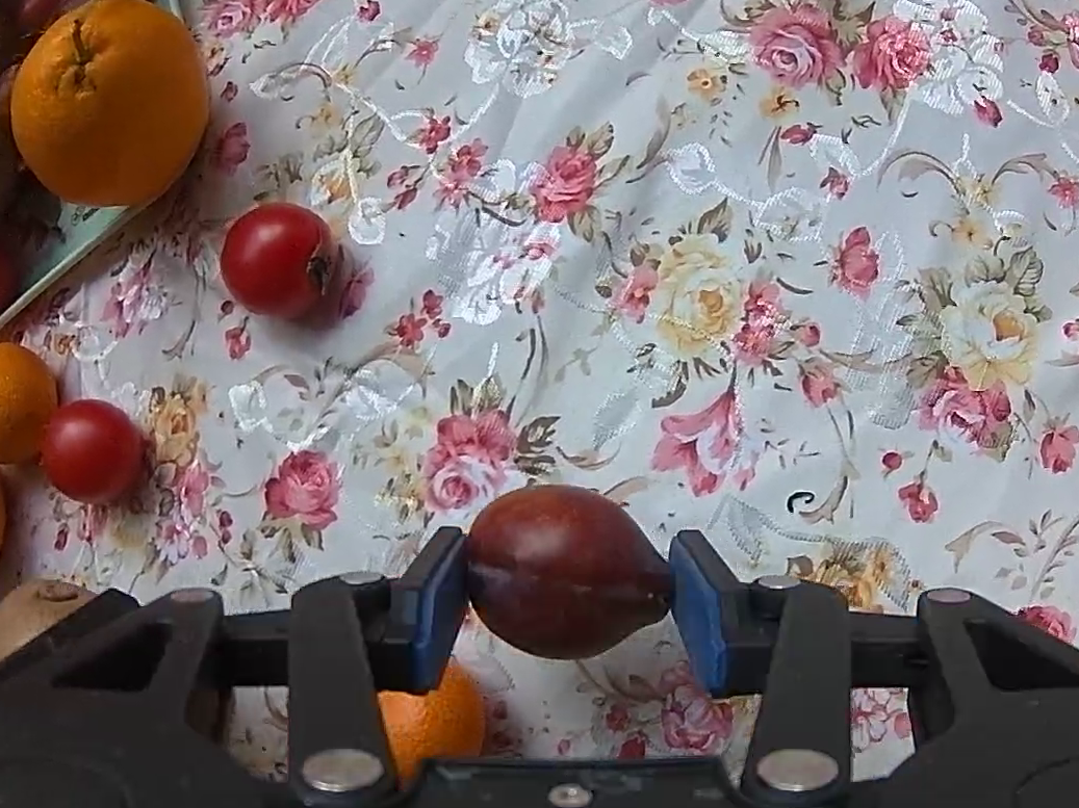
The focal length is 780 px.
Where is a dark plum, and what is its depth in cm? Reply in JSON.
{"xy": [567, 573], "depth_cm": 12.9}
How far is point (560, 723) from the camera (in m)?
0.190
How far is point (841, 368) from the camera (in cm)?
19.7
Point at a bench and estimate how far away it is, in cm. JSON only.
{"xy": [867, 145], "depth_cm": 20.6}
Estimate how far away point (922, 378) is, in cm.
19.3
